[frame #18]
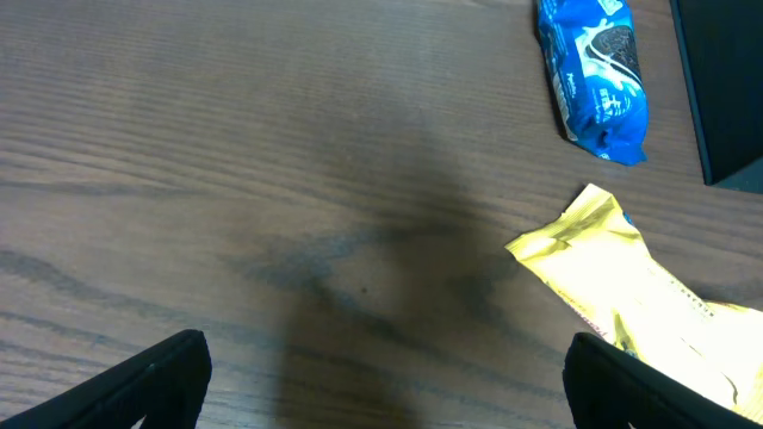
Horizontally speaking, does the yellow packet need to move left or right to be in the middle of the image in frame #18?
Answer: left
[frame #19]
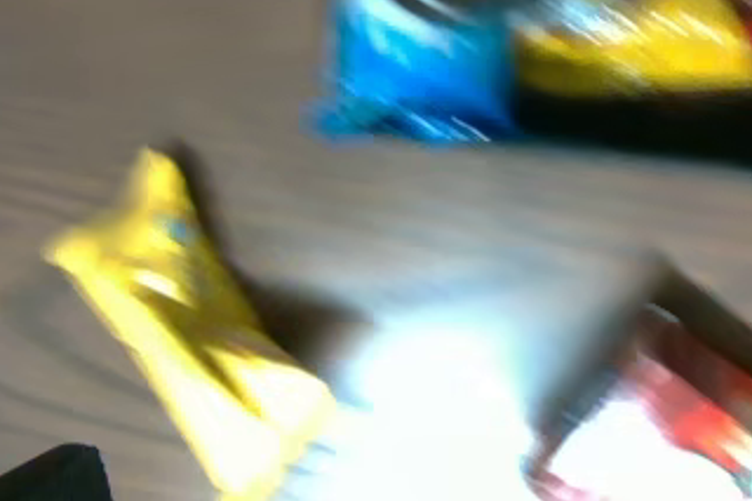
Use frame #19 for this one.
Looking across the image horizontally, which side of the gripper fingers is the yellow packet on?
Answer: left
